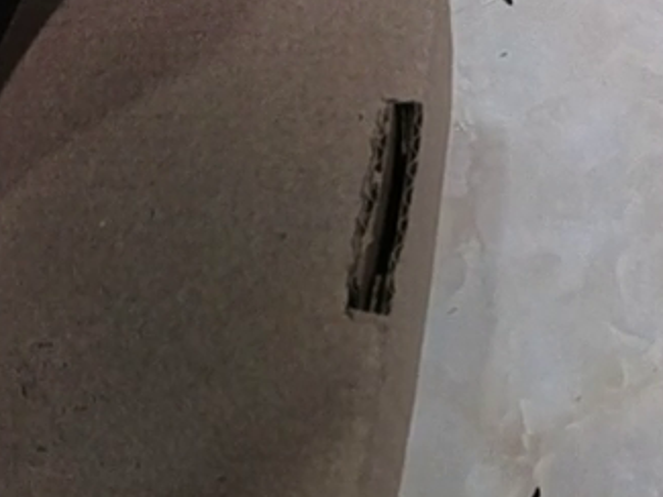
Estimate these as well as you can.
[request] Not the pixel distance, the real one: how far is pixel (415, 119) from pixel (164, 265), in inches? Answer in JSON.
[reply] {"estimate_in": 1.4}
[request] In this image, which is closer: pixel (498, 76) or pixel (415, 119)? Answer in JSON.
[reply] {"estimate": "pixel (415, 119)"}
[request] How far does pixel (164, 265) lie from the point of view of this shot, in inches? Answer in JSON.
[reply] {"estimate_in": 3.4}
[request] What is the depth value of pixel (374, 269), in inches? Answer in JSON.
[reply] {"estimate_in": 3.3}
[request] Camera-to-pixel (98, 143) range, in inches? Answer in JSON.
[reply] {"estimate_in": 3.8}
[request] What distance is pixel (41, 475) from the camera at, in inches? Answer in JSON.
[reply] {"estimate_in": 3.1}
[request] Find out if pixel (355, 98) is farther than 6.4 inches from the camera
Answer in JSON.
[reply] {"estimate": false}
